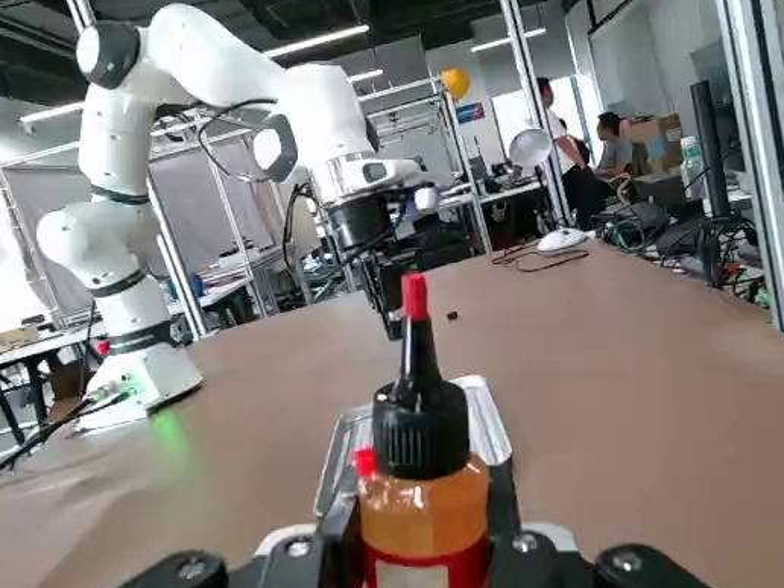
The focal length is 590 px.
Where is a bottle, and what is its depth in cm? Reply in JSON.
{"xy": [423, 494], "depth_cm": 12.2}
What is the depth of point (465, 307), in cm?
122.9
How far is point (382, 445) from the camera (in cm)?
12.6
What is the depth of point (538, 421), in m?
0.64
